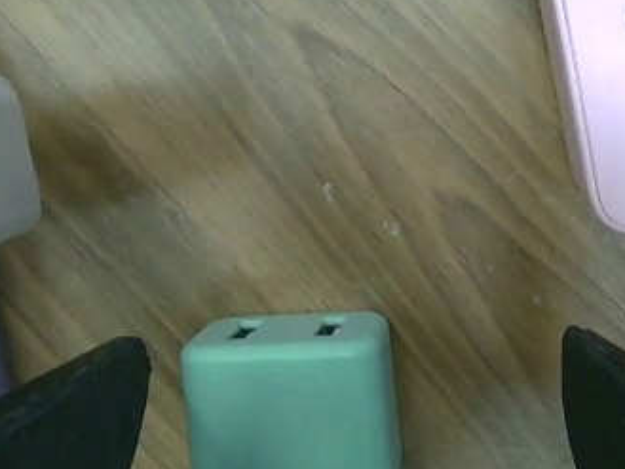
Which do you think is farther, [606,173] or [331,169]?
[331,169]

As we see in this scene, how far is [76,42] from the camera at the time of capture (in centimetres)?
16.6

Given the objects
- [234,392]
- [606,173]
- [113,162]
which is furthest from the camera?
[113,162]

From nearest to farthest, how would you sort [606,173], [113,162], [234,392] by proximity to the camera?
[606,173] < [234,392] < [113,162]

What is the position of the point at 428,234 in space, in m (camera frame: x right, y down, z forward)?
(0.025, 0.000, 0.160)

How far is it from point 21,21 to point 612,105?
12.4cm

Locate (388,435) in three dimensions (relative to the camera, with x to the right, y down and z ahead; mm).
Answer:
(15, 40, 146)

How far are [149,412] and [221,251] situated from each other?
0.144ft

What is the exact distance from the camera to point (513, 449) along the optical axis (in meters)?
0.165

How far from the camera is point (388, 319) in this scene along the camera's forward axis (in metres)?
0.165

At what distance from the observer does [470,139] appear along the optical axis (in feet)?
0.507

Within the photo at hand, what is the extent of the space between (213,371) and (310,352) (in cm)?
2.0

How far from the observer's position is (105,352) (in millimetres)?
136

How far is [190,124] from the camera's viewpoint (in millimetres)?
165

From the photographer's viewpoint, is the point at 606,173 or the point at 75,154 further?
the point at 75,154

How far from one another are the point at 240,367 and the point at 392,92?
64mm

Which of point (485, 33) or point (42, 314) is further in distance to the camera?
point (42, 314)

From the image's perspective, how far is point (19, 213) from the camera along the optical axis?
13.1cm

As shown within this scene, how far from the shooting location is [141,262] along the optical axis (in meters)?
0.173

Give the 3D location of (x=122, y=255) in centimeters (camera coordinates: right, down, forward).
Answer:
(-4.2, 0.5, 17.4)

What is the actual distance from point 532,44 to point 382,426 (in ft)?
0.268

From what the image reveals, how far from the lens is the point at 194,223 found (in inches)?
6.65

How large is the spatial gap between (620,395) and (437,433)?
0.216 ft
